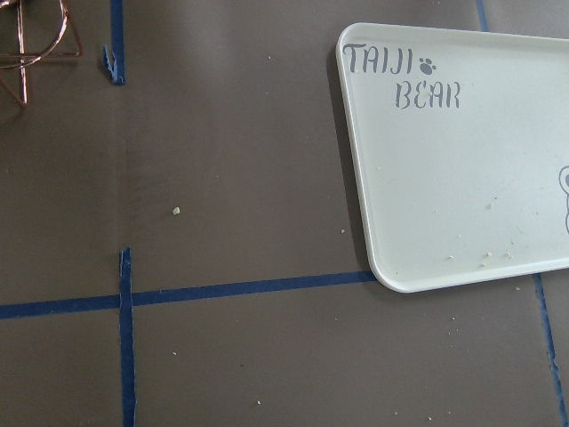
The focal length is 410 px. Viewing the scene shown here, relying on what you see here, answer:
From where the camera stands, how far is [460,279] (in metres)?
0.39

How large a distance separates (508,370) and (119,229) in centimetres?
38.0

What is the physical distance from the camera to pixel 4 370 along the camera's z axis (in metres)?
0.28

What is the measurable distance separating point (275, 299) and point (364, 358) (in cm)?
9.5

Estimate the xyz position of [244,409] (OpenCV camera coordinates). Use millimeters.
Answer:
(-31, 153, 325)

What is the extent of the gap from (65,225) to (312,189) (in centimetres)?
20.4

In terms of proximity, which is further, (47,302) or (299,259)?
(299,259)

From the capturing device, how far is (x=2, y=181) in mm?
306

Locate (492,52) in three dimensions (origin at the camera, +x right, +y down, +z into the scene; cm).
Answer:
(23.6, -18.5, 46.5)

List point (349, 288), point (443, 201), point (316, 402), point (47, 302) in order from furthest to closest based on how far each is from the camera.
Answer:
point (443, 201) > point (349, 288) > point (316, 402) > point (47, 302)

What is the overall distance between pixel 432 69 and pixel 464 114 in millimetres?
58

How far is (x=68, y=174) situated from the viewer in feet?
1.05

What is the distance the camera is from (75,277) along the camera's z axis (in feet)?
1.01

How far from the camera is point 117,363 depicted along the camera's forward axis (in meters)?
0.31

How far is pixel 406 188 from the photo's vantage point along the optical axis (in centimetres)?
40.2

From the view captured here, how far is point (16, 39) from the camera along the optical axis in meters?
0.33

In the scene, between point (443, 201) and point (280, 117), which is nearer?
point (280, 117)

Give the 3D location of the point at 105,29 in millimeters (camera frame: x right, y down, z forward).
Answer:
(-152, -157, 348)

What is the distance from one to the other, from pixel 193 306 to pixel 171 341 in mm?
30

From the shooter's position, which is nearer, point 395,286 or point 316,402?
point 316,402

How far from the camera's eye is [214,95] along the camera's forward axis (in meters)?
0.36

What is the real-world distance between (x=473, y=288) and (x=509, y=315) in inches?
1.92

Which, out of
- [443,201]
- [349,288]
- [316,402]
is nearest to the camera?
[316,402]
